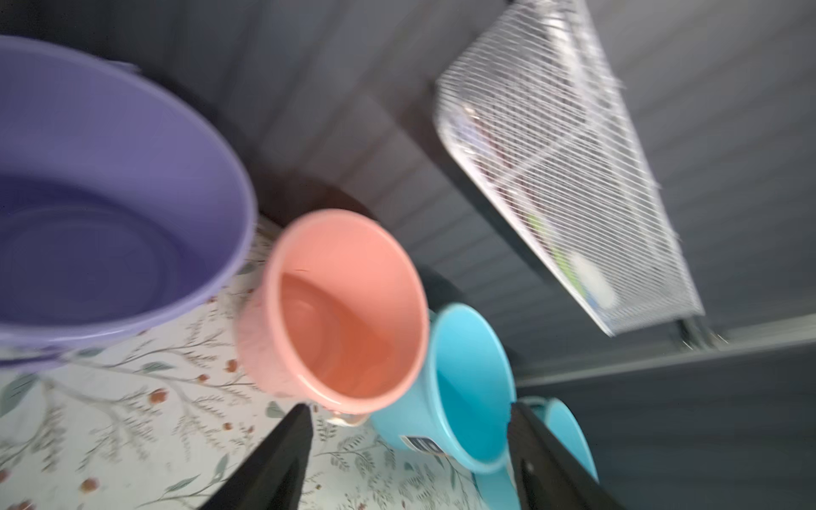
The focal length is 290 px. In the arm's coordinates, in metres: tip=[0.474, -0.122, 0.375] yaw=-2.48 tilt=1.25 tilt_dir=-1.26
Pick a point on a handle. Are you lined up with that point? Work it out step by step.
Handle: pixel (347, 420)
Going straight down, the gripper lands at: (161, 458)
Offset right in the image ≈ 0.110 m
Offset up in the image ≈ 0.027 m
Image right, in the arm's axes = (cos(yaw), sin(yaw)) = (cos(-2.48), sin(-2.48)) = (-0.789, -0.614)
Image up, in the arm's axes = (-sin(yaw), cos(yaw)) = (0.614, -0.789)
Move = offset right × image right + offset up × image up = 0.110 × (-0.789, -0.614) + 0.027 × (0.614, -0.789) = (-0.070, -0.089) m
Goal = tip + move = (0.474, -0.122) + (-0.070, -0.089) = (0.404, -0.211) m
Distance to move = √((-0.070)² + (-0.089)²) = 0.113 m
Lined up (within 0.02 m)? 0.113 ≥ 0.02, so no
